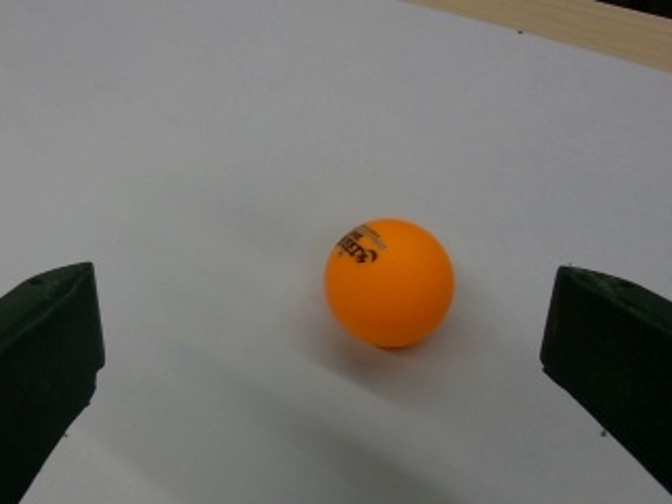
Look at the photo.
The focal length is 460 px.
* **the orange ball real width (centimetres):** 4
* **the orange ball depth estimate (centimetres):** 13
